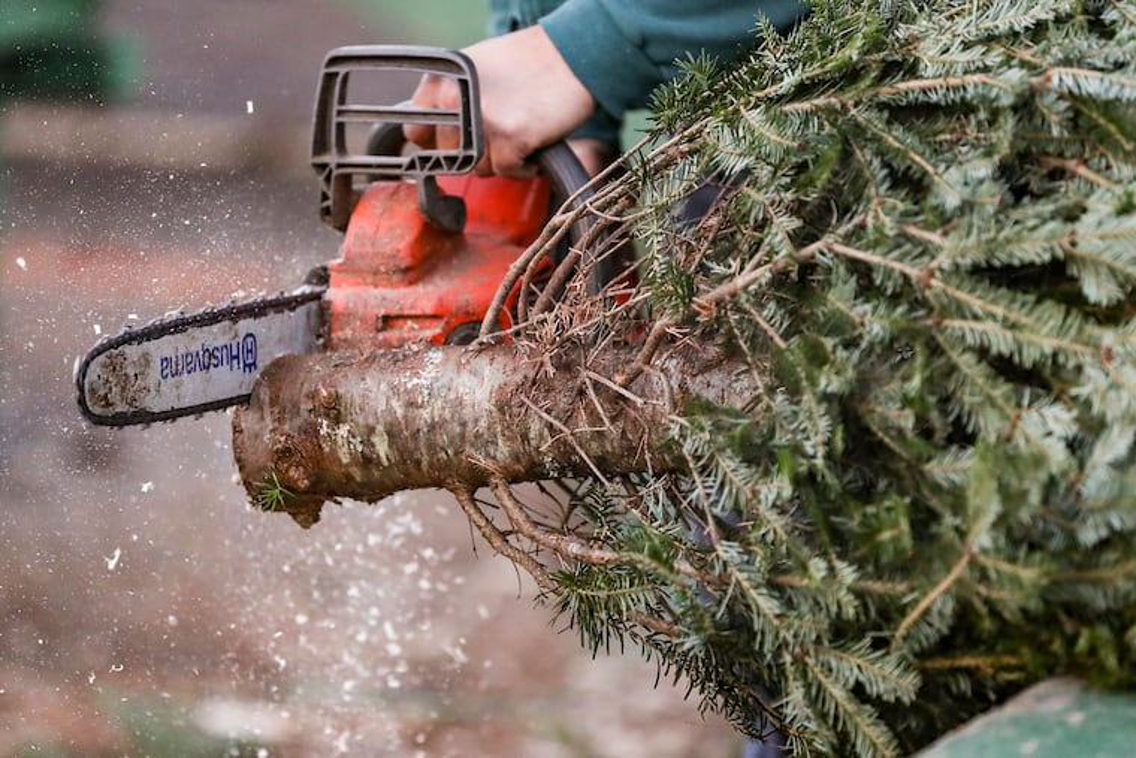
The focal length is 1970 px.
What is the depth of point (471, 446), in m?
1.533
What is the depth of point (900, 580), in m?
1.237
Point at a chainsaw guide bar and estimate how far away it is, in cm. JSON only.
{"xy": [195, 359], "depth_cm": 158.5}
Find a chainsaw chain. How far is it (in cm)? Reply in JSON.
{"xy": [180, 326], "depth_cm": 157.0}
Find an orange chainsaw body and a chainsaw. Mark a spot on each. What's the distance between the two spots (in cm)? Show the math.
Orange chainsaw body: pixel (429, 262), depth: about 168.4 cm
Chainsaw: pixel (380, 262), depth: about 165.7 cm
Offset across the image: about 4.0 cm
Depth offset = 168.4 - 165.7 = 2.7 cm
Distance = sqrt(offset across the image^2 + depth offset^2) = sqrt(4.0^2 + 2.7^2) = 4.8 cm
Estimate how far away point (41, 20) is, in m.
2.260
